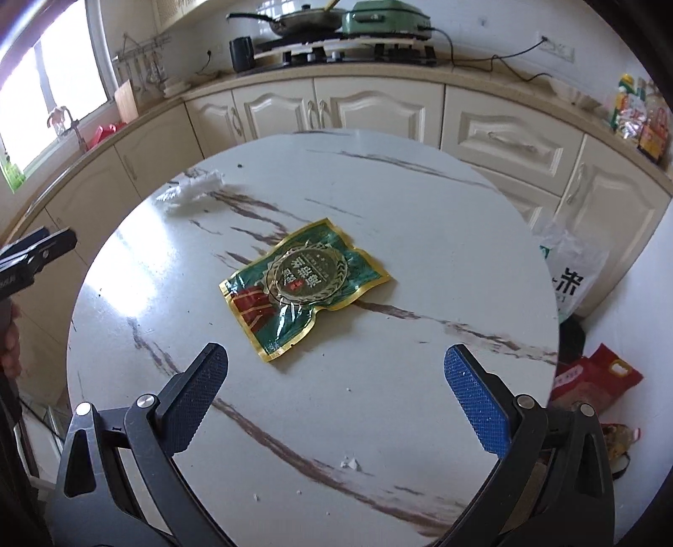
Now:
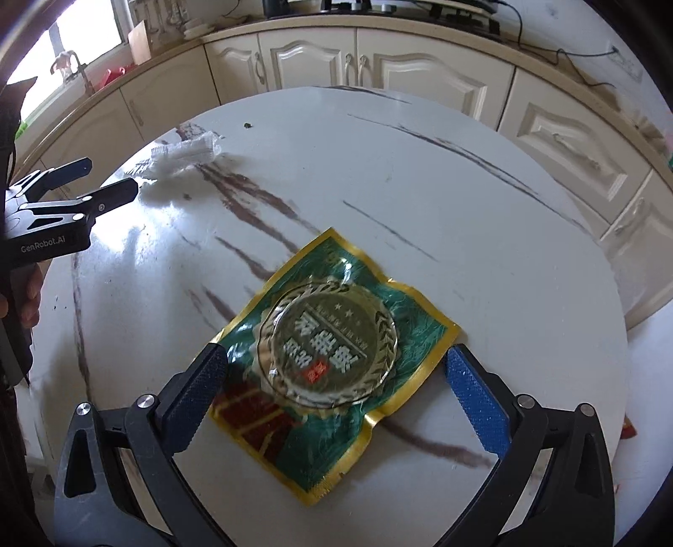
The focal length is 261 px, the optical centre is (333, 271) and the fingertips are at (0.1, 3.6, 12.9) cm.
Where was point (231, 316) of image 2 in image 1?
[248, 261]
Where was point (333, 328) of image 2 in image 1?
[312, 265]
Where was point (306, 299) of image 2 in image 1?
[301, 251]
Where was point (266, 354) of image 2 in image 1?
[271, 276]
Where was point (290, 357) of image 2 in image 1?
[284, 277]
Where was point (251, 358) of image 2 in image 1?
[262, 276]
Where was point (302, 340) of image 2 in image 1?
[293, 269]
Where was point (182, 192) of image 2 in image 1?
[202, 209]
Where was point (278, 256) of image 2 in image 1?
[271, 229]
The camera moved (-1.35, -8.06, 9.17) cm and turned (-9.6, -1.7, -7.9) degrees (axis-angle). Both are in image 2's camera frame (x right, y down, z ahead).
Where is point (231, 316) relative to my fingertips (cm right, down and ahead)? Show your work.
Same point in image 1: (248, 261)
Lens distortion: small
With the camera's turn undone = (248, 261) rotated by (9.6, 1.7, 7.9) degrees = (260, 206)
Parallax in y = 206 - 316 = -110 px
Pixels from centre = 206 - 271 = -65 px
Depth = (focal length * move down - pixels from centre * move ahead) / parallax = (261 * (-8.06) - (-65) * 9.17) / (-110) = (-2103.66 - (-596.05)) / (-110) = -1507.61 / (-110) = 13.7 cm
Right of the camera ≈ -5.7 cm
Down from the camera ≈ 2.5 cm
From the fingertips = (right, down, depth) - fingertips = (-5.7, 2.5, 13.7) - (0.1, 3.6, 12.9) = (-5.8, -1.1, 0.8) cm
Between the fingers? no
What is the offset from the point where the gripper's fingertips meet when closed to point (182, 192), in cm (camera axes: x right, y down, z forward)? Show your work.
Same point in image 1: (202, 209)
Lens distortion: noticeable, but triangulation still works here
With the camera's turn undone = (202, 209) rotated by (9.6, 1.7, 7.9) degrees = (217, 144)
Parallax in y = 144 - 192 = -48 px
Pixels from centre = 144 - 271 = -127 px
Depth = (focal length * move down - pixels from centre * move ahead) / parallax = (261 * (-8.06) - (-127) * 9.17) / (-48) = (-2103.66 - (-1164.59)) / (-48) = -939.07 / (-48) = 19.6 cm
Right of the camera ≈ -13.4 cm
Down from the camera ≈ -6.9 cm
From the fingertips = (right, down, depth) - fingertips = (-13.4, -6.9, 19.6) - (0.1, 3.6, 12.9) = (-13.5, -10.5, 6.7) cm
Between the fingers? no
